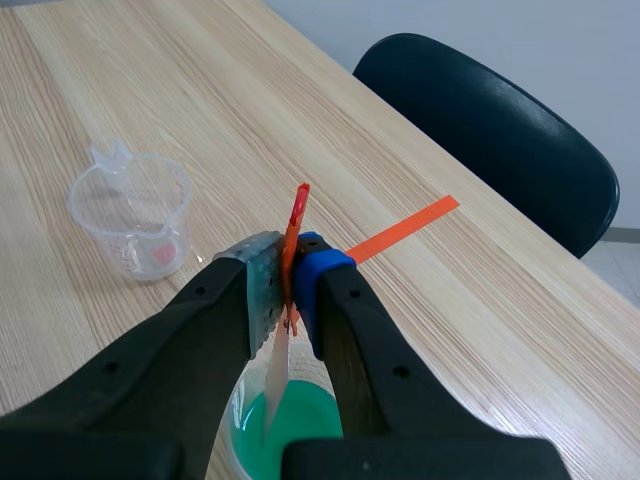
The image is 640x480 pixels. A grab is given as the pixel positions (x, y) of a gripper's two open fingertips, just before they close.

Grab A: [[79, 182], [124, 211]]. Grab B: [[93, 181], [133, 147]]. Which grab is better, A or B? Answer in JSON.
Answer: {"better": "A", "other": "slips"}

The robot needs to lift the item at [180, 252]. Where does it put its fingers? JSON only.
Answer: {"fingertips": [[67, 233], [109, 221]]}

